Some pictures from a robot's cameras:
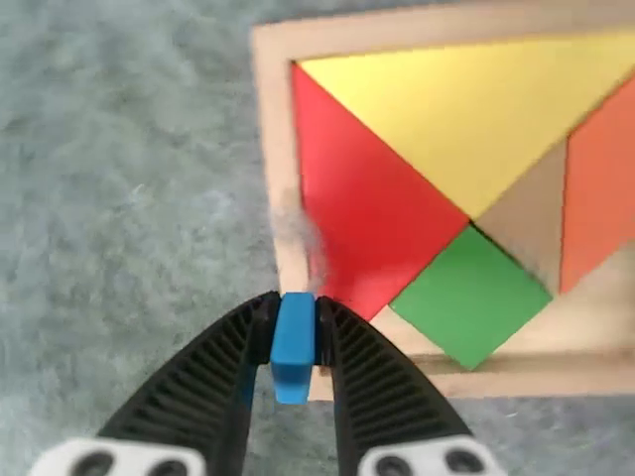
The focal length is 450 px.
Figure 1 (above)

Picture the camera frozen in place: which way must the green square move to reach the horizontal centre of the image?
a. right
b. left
b. left

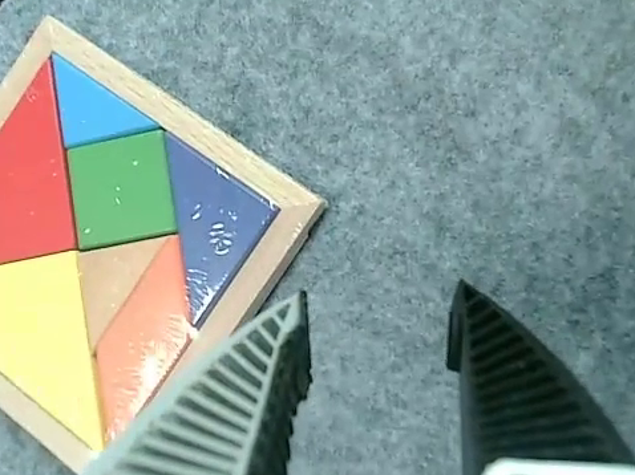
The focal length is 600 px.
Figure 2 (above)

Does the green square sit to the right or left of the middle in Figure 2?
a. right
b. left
b. left

